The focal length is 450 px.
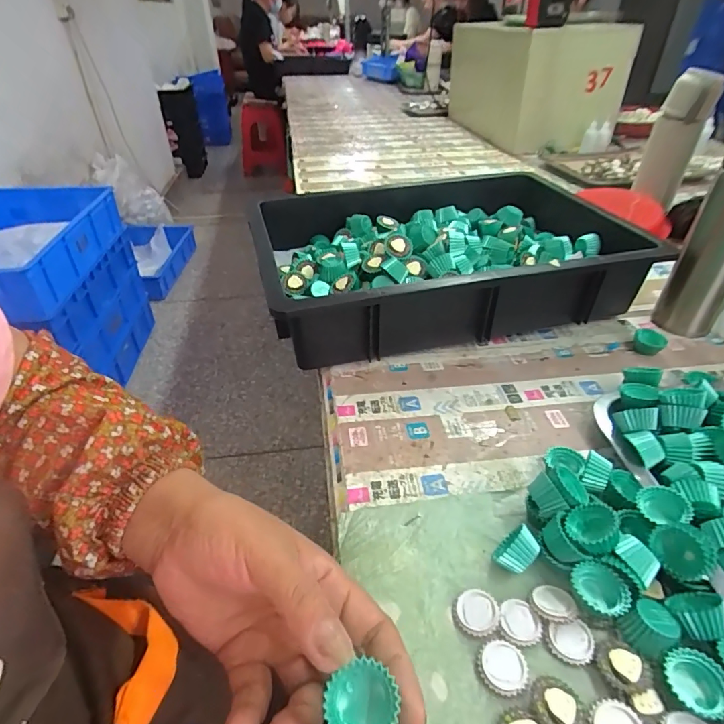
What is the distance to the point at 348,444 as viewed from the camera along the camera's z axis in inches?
15.59

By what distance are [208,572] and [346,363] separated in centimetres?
27.6

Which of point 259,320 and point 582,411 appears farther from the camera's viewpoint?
point 259,320

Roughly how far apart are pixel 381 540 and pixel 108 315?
1.472 m

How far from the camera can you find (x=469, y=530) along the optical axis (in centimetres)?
32.9

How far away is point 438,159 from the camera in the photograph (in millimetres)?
1243

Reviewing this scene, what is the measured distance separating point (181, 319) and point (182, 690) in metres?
1.943

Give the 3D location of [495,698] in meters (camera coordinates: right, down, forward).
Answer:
(0.074, 0.186, 0.249)

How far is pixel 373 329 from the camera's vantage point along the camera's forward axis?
0.447 metres

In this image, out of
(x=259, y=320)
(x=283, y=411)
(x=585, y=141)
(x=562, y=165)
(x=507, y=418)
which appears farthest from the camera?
(x=259, y=320)

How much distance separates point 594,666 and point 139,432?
30.3 cm

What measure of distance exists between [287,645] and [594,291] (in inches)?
17.74

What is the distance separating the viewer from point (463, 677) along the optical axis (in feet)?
0.844

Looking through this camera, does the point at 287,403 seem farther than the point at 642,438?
Yes

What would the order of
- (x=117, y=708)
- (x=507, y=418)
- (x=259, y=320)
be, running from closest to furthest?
1. (x=117, y=708)
2. (x=507, y=418)
3. (x=259, y=320)

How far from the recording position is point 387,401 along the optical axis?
1.437 ft

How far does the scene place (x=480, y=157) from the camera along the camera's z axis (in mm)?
1274

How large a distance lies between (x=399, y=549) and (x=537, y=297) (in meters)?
0.296

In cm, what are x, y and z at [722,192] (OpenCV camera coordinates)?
(36.7, -17.2, 45.6)

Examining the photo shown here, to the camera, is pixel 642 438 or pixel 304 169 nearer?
pixel 642 438

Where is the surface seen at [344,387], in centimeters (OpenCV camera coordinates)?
(-1.7, 2.6, 45.9)

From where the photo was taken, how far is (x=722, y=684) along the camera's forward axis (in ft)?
0.796

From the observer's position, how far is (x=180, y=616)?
0.794 ft
